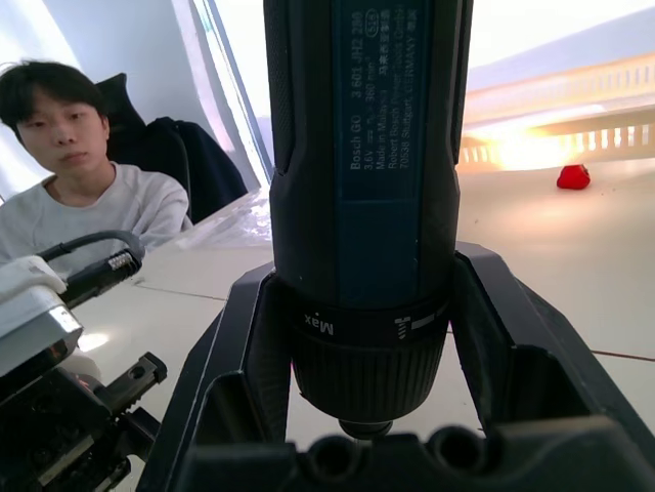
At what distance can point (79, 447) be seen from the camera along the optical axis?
0.416ft

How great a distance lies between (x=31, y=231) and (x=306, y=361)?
3.261 feet

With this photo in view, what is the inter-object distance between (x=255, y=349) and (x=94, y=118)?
945 mm

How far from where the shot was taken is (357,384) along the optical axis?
83 mm

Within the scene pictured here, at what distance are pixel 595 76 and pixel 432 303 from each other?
59.1 centimetres

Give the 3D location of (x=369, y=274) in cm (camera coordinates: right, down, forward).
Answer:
(0.7, 0.6, 7.1)

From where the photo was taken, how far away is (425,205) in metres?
0.07

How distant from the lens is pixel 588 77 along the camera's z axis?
520 millimetres

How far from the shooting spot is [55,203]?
0.85 m

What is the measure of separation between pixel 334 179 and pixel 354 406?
0.169 feet

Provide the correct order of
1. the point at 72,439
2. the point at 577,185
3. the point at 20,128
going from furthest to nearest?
the point at 20,128, the point at 577,185, the point at 72,439

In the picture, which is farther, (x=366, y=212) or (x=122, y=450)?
(x=122, y=450)

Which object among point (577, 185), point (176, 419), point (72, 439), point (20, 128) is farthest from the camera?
point (20, 128)

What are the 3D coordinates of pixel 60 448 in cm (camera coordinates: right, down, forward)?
(-8.5, 6.5, 12.4)

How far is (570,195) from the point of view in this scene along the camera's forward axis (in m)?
0.44

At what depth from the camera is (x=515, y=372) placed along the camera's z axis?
0.06m

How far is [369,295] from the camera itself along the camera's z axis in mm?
73

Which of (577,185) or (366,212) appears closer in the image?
(366,212)

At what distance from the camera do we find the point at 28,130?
791mm

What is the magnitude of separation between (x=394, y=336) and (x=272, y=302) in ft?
0.08

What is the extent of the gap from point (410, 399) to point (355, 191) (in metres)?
0.05

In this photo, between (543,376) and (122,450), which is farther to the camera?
(122,450)

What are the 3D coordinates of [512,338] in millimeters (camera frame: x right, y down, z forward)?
(28, 15, 61)
